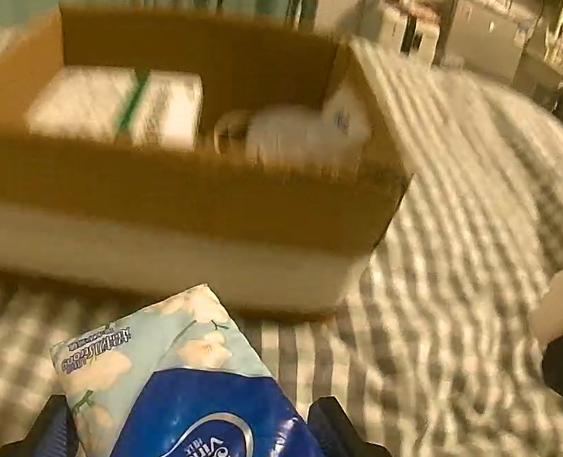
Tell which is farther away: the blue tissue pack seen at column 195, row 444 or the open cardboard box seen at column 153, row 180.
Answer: The open cardboard box lies farther out.
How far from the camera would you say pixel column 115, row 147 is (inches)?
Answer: Close to 5.7 inches.
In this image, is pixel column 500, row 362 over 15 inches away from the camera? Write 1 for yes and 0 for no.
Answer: 0
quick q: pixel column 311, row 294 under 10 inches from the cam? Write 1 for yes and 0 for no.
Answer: 1
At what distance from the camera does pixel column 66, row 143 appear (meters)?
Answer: 0.141 meters, roughly.
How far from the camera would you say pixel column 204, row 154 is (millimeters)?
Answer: Close to 150 millimeters.
